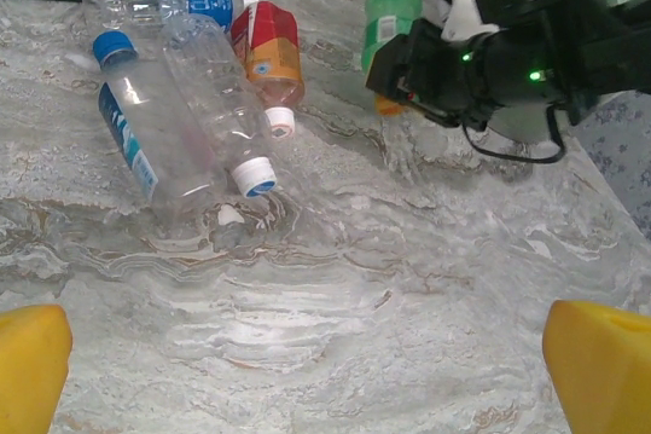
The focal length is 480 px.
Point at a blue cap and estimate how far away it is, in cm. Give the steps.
Pixel: (114, 41)
Opposite edges: (95, 52), (127, 37)
Apparent size = sqrt((127 - 95)^2 + (52 - 37)^2) = 35 px
Physical size: about 2.8 cm
Distance from the camera = focal length * physical size / apparent size = 480 * 2.8 / 35 = 38.4 cm
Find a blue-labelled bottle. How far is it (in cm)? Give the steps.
Pixel: (162, 142)
Opposite edges: (116, 141), (185, 104)
Apparent size = sqrt((185 - 116)^2 + (141 - 104)^2) = 78 px
Physical size: about 5.7 cm
Distance from the camera = focal length * physical size / apparent size = 480 * 5.7 / 78 = 35.1 cm
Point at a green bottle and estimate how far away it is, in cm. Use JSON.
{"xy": [393, 12], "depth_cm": 49.8}
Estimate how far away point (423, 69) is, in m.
0.393
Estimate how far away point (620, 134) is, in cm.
73.4
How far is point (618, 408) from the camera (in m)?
0.072
